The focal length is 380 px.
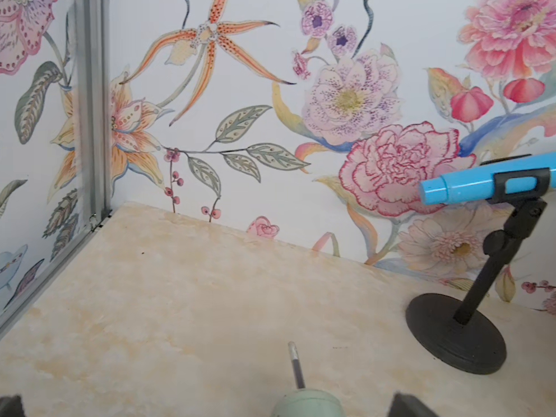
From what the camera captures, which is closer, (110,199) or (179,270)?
(179,270)

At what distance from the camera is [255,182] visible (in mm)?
573

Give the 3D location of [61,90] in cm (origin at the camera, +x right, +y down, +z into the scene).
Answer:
(-29.0, -14.9, 46.1)

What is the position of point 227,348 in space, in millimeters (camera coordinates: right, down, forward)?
(-59, 146, 418)

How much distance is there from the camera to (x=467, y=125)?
1.693 ft

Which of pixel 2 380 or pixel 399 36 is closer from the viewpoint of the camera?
pixel 2 380

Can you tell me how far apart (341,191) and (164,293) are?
0.283 metres

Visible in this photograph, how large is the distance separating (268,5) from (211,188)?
253 millimetres

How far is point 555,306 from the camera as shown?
2.034ft

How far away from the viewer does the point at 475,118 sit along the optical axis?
51.1 cm

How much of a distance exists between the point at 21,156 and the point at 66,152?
96 millimetres

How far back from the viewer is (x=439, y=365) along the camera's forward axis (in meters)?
0.483

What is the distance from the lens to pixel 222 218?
0.606 m

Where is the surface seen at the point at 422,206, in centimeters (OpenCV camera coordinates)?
(19.2, -0.3, 56.8)

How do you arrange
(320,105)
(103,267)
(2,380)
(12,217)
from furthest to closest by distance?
(320,105), (103,267), (12,217), (2,380)

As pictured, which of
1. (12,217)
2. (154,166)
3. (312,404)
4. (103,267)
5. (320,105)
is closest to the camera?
(312,404)

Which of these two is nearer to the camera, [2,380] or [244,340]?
[2,380]

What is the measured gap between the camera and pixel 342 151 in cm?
54.2

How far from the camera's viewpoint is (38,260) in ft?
1.597

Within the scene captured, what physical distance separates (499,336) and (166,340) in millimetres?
412

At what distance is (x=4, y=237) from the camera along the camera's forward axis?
408 millimetres

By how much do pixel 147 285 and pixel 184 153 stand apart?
199 millimetres

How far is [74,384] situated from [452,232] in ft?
1.685
